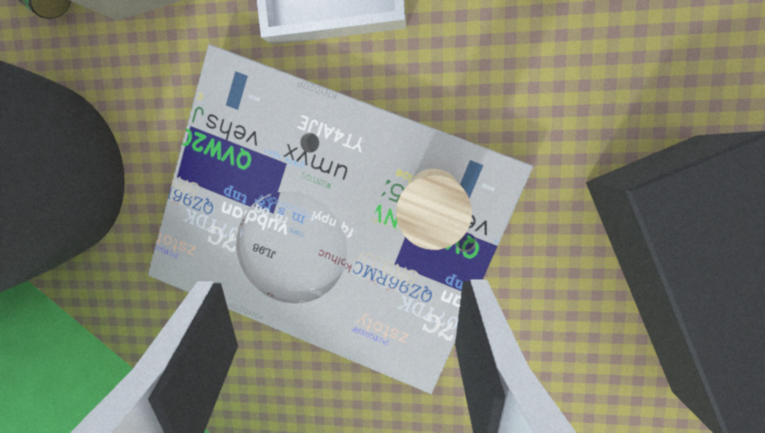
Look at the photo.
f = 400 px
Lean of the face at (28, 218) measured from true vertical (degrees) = 3
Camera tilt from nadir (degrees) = 12
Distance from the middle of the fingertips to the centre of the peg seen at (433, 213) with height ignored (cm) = 3.3
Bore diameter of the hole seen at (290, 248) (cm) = 5.2
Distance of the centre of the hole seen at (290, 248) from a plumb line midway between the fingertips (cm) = 4.1
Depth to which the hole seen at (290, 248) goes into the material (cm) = 0.3
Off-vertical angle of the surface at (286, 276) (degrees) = 90
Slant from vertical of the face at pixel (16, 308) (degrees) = 0
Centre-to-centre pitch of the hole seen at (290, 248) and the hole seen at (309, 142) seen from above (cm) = 4.8
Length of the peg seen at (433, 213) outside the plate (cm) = 5.1
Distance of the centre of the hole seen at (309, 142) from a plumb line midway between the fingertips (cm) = 5.5
